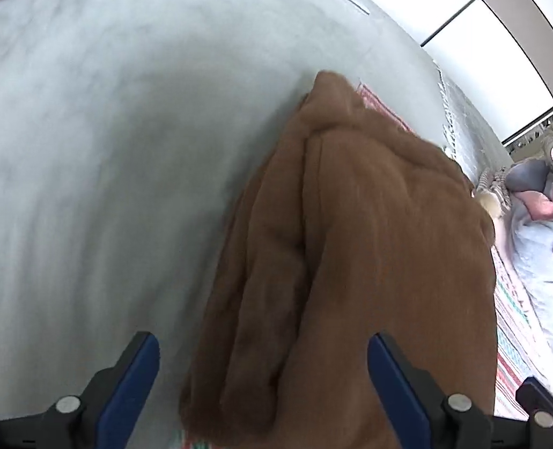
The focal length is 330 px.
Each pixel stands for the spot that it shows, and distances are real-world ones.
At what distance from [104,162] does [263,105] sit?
173 millimetres

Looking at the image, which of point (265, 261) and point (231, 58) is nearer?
point (265, 261)

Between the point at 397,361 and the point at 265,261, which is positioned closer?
the point at 397,361

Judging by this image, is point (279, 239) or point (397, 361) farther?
point (279, 239)

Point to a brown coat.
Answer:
[361, 258]

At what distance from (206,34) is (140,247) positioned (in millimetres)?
256

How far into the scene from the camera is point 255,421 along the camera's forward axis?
15.1 centimetres

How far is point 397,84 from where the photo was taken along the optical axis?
0.606 metres

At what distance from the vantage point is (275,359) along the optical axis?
0.171 metres

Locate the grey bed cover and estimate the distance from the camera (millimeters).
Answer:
(34,183), 156 millimeters

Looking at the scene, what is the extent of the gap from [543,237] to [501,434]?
22.42 inches

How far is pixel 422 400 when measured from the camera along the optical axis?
0.073m

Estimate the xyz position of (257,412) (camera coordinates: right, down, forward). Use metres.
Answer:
(-0.010, 0.098, 0.153)

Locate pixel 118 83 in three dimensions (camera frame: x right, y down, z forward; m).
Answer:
(-0.121, -0.113, 0.221)

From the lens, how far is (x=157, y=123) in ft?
0.751

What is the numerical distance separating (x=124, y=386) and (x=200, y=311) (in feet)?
0.375

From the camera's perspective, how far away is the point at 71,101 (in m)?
0.190

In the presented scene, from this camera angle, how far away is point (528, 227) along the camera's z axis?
0.466 meters

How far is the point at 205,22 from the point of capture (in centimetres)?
32.1
